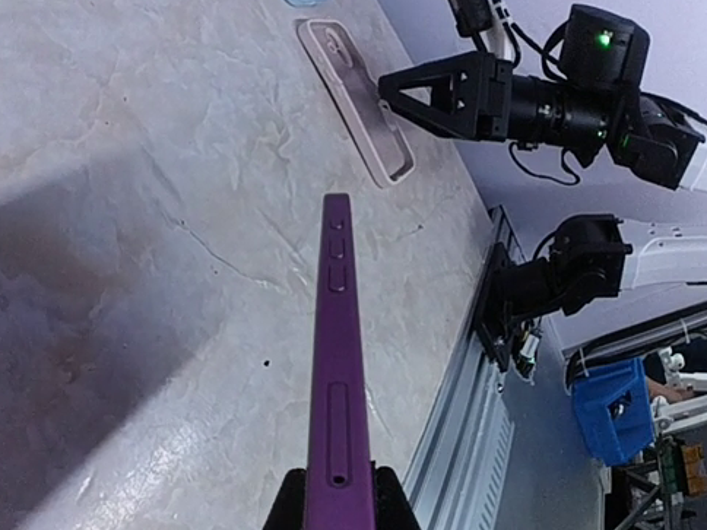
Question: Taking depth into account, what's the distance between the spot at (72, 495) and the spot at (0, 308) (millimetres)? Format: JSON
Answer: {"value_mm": 65}

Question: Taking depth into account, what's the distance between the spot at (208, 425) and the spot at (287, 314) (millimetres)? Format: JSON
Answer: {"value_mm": 81}

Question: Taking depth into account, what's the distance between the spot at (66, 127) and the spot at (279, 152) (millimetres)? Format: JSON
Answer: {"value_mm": 144}

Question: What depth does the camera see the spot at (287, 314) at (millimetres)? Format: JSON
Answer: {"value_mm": 263}

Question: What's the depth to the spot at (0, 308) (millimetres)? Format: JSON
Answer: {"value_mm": 138}

